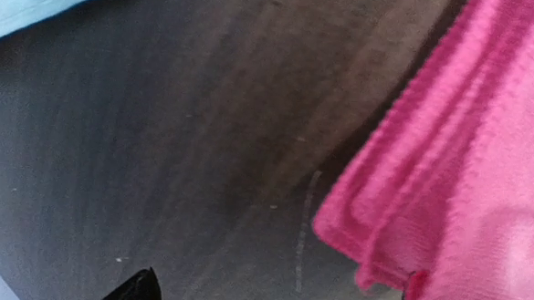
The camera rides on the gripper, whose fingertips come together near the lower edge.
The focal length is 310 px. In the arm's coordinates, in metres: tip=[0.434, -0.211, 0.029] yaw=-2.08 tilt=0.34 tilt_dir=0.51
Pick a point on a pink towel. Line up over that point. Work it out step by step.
Pink towel: pixel (445, 209)
Going straight down, the gripper lands at: (295, 261)
Offset right in the image ≈ 0.045 m
Offset up in the image ≈ 0.037 m
Image right, in the arm's axes = (cos(yaw), sin(yaw)) = (cos(-2.08), sin(-2.08)) = (-0.487, -0.873)
Image up, in the arm's axes = (-sin(yaw), cos(yaw)) = (0.873, -0.487)
Move = offset right × image right + offset up × image up = 0.045 × (-0.487, -0.873) + 0.037 × (0.873, -0.487) = (0.010, -0.057) m
Goal = tip + move = (0.434, -0.211) + (0.010, -0.057) = (0.444, -0.268) m
Length of the move = √(0.010² + (-0.057)²) = 0.058 m
Lined up to begin with (within 0.02 m)? 0.058 ≥ 0.02, so no
